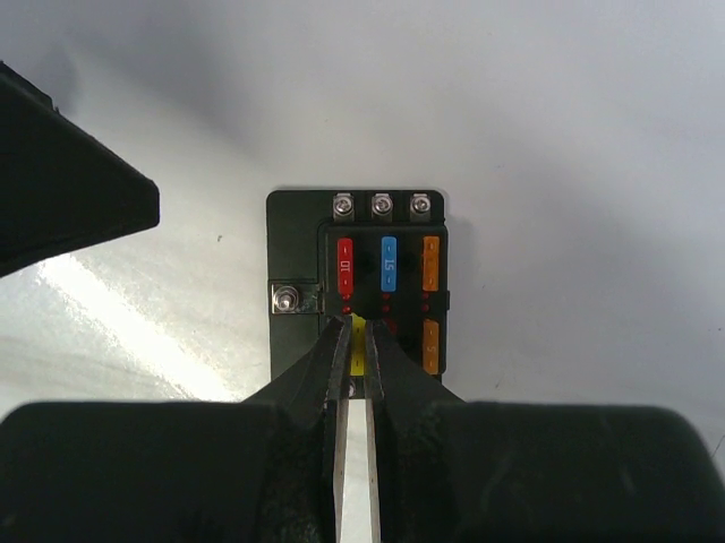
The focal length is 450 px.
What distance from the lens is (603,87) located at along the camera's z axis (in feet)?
0.595

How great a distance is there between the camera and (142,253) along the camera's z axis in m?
0.177

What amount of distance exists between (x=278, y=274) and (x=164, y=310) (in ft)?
0.162

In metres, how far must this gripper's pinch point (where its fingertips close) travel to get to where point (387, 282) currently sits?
0.022

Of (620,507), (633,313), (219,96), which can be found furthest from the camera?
(633,313)

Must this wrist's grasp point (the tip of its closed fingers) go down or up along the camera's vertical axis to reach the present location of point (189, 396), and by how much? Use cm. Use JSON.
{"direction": "down", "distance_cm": 3.3}

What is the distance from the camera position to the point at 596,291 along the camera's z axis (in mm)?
192

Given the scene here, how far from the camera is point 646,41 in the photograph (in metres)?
0.180

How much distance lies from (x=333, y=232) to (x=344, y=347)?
0.054 m

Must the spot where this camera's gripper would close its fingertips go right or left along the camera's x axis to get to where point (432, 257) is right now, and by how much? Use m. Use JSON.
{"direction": "right", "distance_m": 0.029}

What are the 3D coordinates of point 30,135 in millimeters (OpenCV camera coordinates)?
(-63, -26, 83)

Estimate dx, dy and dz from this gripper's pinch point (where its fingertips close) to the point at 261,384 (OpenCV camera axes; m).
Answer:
(-0.038, 0.028, 0.038)

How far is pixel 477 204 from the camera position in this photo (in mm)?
184

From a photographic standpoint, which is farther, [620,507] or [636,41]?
[636,41]

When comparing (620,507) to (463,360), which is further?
(463,360)

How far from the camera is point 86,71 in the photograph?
169 millimetres

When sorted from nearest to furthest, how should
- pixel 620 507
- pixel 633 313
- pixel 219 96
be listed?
pixel 620 507 < pixel 219 96 < pixel 633 313

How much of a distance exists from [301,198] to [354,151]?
2.8 cm

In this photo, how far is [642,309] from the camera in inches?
7.64

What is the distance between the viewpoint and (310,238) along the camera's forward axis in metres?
0.176

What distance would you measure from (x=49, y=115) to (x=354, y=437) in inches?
6.19

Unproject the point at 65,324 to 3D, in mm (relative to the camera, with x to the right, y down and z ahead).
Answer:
(-122, 20, 179)

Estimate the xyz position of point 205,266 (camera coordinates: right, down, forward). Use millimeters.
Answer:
(-65, -3, 179)

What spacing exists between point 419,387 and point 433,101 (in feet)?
0.426

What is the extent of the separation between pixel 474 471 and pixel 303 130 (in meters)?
0.162

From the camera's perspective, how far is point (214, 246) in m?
0.179
